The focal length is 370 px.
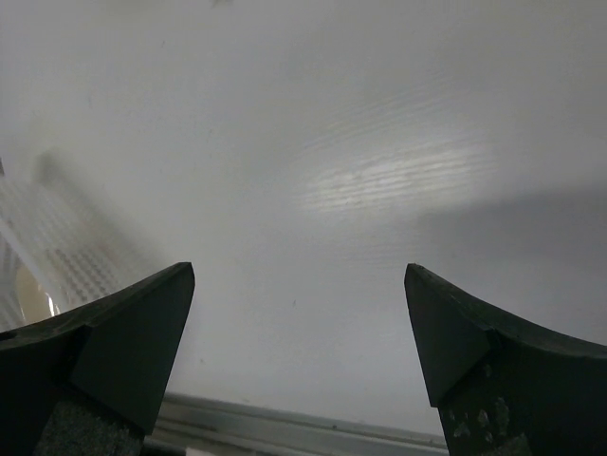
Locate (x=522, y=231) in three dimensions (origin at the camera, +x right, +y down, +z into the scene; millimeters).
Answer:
(130, 4, 228)

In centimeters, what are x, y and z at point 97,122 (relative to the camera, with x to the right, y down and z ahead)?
(-26.5, -12.7, 45.5)

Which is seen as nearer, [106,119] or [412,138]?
[412,138]

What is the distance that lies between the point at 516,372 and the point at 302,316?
0.272m

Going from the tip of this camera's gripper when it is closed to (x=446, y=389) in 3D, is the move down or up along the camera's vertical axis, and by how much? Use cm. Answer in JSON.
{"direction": "down", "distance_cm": 2.7}

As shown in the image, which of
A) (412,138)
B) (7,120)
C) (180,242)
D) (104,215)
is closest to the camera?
(412,138)

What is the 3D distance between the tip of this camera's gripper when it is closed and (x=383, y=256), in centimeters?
14.4

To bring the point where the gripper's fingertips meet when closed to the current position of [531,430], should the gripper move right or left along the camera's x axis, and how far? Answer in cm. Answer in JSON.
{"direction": "right", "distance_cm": 4.6}

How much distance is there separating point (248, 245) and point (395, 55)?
204 mm

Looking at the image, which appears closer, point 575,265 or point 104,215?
point 575,265

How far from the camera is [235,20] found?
32.1 cm

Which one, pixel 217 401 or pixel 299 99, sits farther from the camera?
pixel 217 401

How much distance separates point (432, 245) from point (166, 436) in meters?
0.432

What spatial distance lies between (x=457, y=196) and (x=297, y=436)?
280 mm

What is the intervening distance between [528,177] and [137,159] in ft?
1.278

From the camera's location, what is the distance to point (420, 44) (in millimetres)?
244

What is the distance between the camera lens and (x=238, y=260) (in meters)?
0.362

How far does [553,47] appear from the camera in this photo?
8.14 inches

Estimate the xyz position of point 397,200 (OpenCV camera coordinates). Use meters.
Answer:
(0.062, -0.018, 0.268)

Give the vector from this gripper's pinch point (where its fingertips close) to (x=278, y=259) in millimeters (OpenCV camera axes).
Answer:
(-24, 12, 186)

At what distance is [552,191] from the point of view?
0.217 m

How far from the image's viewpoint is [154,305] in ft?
0.372

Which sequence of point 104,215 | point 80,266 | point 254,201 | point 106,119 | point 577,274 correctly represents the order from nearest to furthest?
point 577,274
point 254,201
point 106,119
point 104,215
point 80,266

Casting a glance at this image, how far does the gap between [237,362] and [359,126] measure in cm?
26.6

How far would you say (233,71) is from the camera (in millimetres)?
330

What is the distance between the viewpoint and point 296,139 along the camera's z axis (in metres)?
0.306

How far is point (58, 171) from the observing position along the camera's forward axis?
1.718 ft
